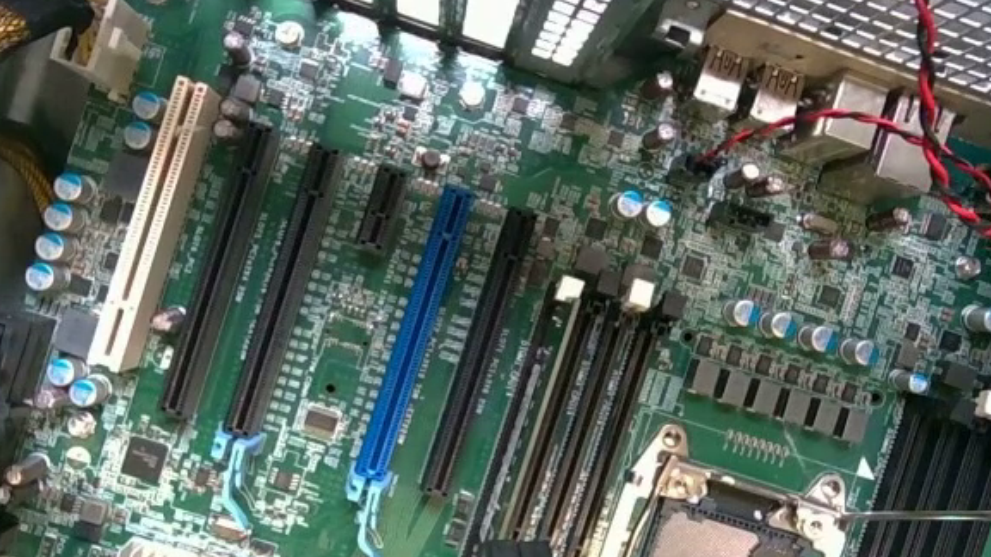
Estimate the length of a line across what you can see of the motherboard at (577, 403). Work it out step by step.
True size ~ 26.8 cm
Endpoints: (56, 329), (898, 450)
Apparent size = sqrt((898 - 56)**2 + (450 - 329)**2) = 851 px
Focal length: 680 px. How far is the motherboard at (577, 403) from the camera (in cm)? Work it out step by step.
Depth = focal length * true size / apparent size = 680 * 26.8 / 851 = 21.4 cm
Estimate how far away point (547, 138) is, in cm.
21.3
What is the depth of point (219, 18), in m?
0.20
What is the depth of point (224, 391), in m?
0.21
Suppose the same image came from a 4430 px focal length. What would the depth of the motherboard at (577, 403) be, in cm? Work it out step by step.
Depth = focal length * true size / apparent size = 4430 * 26.8 / 851 = 139.5 cm
